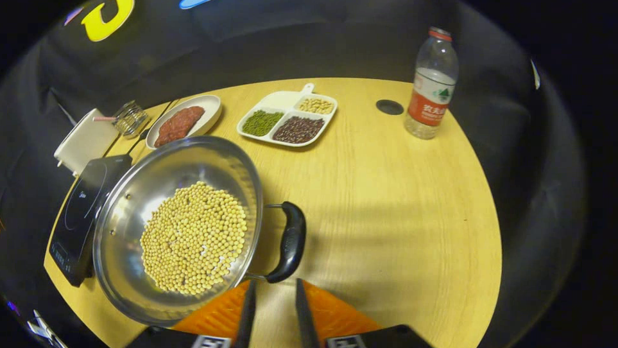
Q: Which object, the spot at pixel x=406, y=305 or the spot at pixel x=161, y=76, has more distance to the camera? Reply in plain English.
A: Ranking the spot at pixel x=406, y=305 and the spot at pixel x=161, y=76 by depth, the farther comes out as the spot at pixel x=161, y=76.
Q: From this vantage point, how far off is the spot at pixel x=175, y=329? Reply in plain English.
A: The z-distance from the camera to the spot at pixel x=175, y=329 is 5.2 cm.
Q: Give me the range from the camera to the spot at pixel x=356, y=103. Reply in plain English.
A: As far as I can tell, the spot at pixel x=356, y=103 is 38.5 cm from the camera.
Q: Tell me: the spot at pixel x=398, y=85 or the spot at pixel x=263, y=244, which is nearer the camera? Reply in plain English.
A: Comparing the spot at pixel x=398, y=85 with the spot at pixel x=263, y=244, the nearer to the camera is the spot at pixel x=263, y=244.
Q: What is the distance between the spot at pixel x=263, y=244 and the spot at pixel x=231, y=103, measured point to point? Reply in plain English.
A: Measured in 3D, the distance from the spot at pixel x=263, y=244 to the spot at pixel x=231, y=103 is 40.1 cm.
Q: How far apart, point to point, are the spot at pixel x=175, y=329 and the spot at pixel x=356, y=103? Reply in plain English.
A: As the crow flies, the spot at pixel x=175, y=329 to the spot at pixel x=356, y=103 is 43.8 cm.
